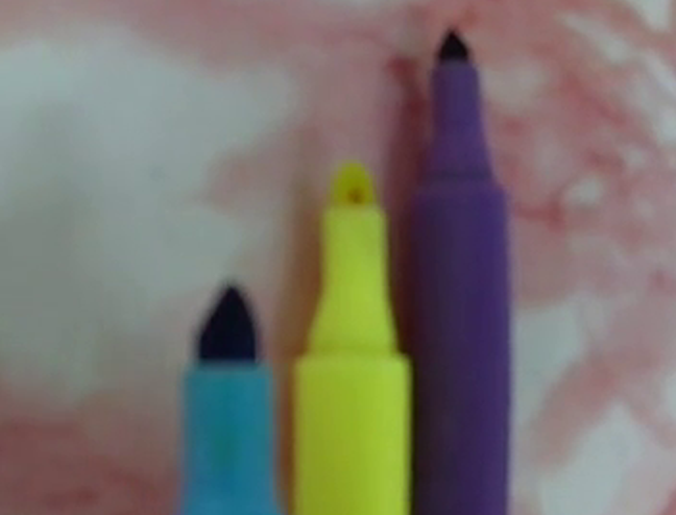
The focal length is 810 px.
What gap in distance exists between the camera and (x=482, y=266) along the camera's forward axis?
0.111m

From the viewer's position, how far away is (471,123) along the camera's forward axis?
0.118 metres

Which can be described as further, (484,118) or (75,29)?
(484,118)

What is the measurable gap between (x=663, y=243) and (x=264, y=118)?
92 millimetres

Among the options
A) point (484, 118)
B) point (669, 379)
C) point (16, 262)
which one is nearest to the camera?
point (16, 262)

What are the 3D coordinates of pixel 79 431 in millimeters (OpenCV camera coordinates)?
(-31, 21, 92)

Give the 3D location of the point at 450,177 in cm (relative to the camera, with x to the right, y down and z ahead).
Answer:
(1.6, -1.1, 11.3)

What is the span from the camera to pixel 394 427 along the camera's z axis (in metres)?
0.099

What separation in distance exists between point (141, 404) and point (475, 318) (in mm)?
46

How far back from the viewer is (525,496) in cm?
12.8

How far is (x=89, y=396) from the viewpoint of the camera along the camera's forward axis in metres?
0.093

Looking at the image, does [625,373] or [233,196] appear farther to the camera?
[625,373]

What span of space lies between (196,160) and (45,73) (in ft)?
0.076

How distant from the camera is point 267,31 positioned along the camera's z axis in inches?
4.45

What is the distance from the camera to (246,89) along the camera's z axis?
0.361 feet

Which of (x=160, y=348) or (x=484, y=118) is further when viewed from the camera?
(x=484, y=118)

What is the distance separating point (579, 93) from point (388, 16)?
0.147ft

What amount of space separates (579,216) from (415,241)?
1.76 inches

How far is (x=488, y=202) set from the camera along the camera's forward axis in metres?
0.114

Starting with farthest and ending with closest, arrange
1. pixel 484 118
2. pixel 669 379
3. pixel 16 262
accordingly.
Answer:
pixel 669 379
pixel 484 118
pixel 16 262

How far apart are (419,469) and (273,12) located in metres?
0.068

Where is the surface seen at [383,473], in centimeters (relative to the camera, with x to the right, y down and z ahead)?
(0.6, 2.7, 9.8)

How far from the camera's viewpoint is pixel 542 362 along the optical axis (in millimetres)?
133
